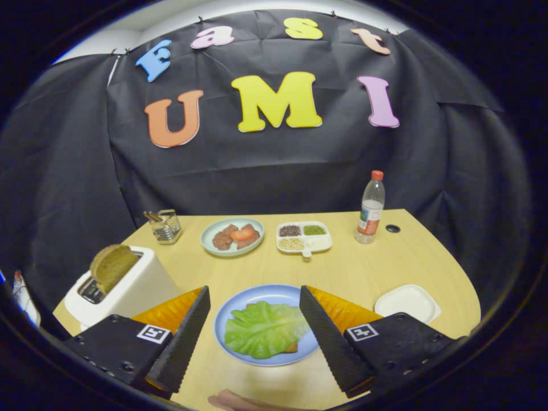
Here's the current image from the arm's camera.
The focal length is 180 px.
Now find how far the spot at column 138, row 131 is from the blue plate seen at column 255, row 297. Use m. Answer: about 1.000 m
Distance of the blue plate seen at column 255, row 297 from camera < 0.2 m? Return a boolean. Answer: false
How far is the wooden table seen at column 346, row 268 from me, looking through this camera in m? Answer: about 0.410 m
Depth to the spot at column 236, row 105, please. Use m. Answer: about 0.684 m
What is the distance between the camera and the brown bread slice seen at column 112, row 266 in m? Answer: about 0.177 m
